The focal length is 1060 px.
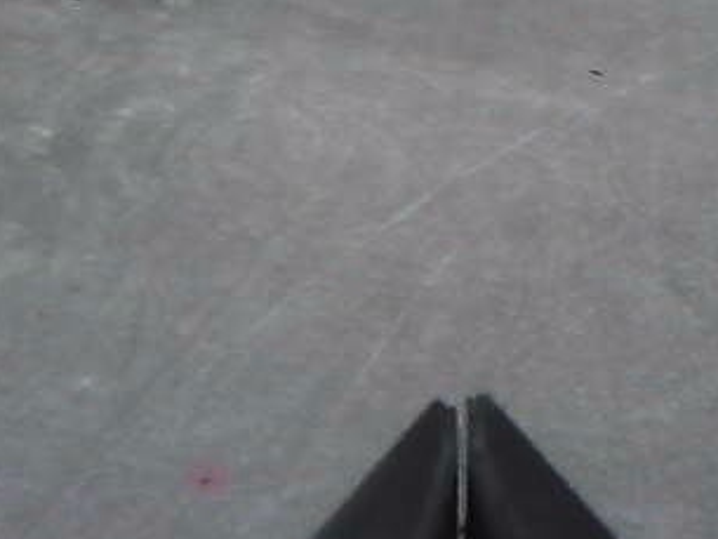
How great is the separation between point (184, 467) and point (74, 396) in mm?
38

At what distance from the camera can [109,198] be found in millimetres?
353

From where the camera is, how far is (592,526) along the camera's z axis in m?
0.094

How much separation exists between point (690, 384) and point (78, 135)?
8.82 inches

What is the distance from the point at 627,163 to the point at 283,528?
0.664 ft

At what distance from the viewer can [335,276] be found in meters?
0.328

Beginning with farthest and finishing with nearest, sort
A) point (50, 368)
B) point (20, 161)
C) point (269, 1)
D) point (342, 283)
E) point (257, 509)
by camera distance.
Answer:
point (269, 1) → point (20, 161) → point (342, 283) → point (50, 368) → point (257, 509)

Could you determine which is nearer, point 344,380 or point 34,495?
point 34,495

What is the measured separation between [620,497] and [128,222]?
0.568 feet

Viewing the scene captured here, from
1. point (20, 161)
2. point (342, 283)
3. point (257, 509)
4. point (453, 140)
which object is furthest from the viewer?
point (453, 140)

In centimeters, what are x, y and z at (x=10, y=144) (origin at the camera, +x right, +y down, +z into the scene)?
(-11.8, -4.3, 37.5)

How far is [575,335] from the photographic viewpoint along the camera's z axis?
0.311 m

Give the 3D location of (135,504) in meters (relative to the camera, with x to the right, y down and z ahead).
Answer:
(-0.051, 0.054, 0.259)

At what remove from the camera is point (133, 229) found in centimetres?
34.1

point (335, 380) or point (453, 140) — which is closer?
point (335, 380)

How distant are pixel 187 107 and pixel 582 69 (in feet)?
0.548

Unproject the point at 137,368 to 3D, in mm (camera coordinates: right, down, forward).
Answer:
(-58, 26, 293)

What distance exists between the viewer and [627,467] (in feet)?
0.894

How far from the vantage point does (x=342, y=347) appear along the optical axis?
0.994 ft

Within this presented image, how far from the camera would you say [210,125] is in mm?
391

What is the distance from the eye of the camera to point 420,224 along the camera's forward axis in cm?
35.0

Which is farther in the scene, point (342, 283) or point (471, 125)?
point (471, 125)
